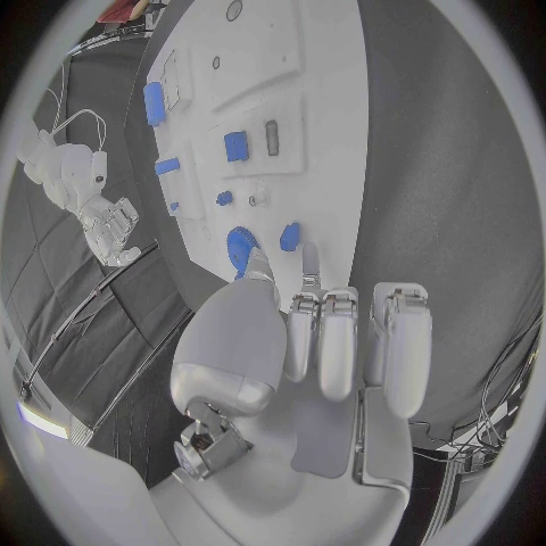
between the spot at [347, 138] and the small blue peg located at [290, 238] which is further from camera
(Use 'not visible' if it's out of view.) the small blue peg located at [290, 238]
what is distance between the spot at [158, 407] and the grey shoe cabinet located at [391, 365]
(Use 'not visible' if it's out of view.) not visible
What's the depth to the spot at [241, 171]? 0.150 m
